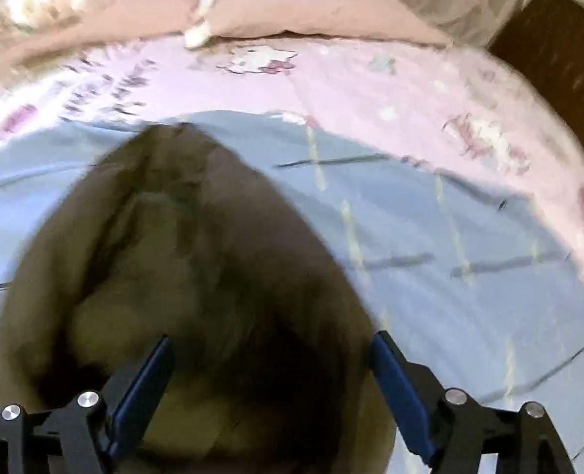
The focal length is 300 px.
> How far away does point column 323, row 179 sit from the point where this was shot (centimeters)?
Approximately 33.5 cm.
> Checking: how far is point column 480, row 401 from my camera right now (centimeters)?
Approximately 22.4 cm.
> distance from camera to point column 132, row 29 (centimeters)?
Approximately 52.1 cm.
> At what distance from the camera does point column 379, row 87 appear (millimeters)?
Approximately 497 mm.
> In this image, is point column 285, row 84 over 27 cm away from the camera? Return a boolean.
True
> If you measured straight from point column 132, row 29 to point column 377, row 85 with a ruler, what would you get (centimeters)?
Approximately 57.1 cm.
